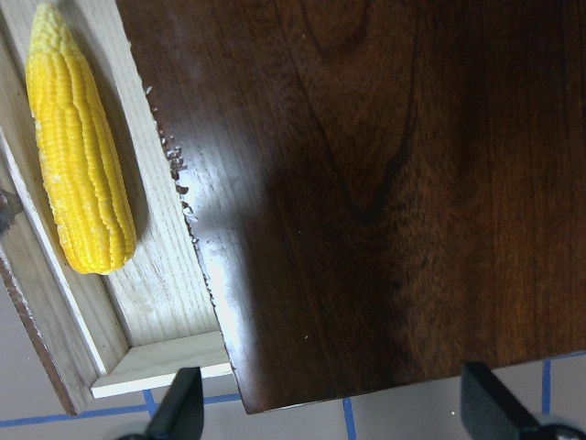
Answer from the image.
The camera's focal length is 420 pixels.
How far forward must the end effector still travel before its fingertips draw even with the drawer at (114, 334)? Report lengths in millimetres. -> 229 millimetres.
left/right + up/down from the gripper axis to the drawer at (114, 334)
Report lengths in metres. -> 0.183 metres to the left / 0.074 metres down.
